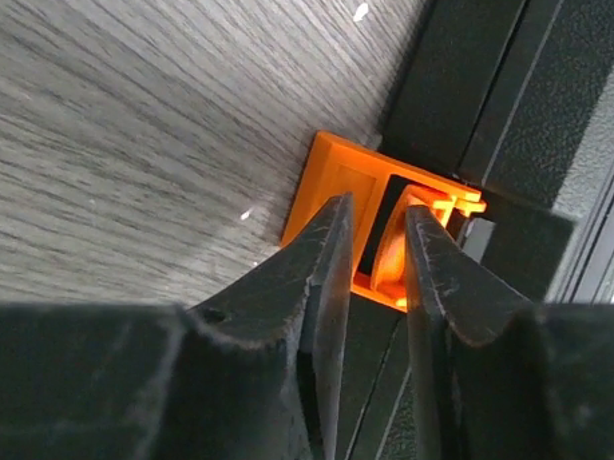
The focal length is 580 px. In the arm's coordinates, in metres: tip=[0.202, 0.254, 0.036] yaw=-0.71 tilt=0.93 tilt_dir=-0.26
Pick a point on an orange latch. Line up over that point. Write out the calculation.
Orange latch: at (348, 169)
Where the gripper would land: (366, 210)
Error right in the image ≈ 0.003 m
Error up in the image ≈ 0.008 m
Image right, in the arm's axes = (cos(yaw), sin(yaw)) = (cos(-0.71), sin(-0.71)) = (0.758, -0.652)
Image up, in the arm's axes = (-sin(yaw), cos(yaw)) = (0.652, 0.758)
Move = error right · image right + error up · image up = 0.003 · (0.758, -0.652) + 0.008 · (0.652, 0.758) = (0.007, 0.004) m
New position = tip + move = (0.202, 0.254) + (0.007, 0.004) = (0.209, 0.258) m
Length of the move = √(0.007² + 0.004²) = 0.008 m
Already lined up (within 0.02 m)? 0.008 < 0.02, so yes
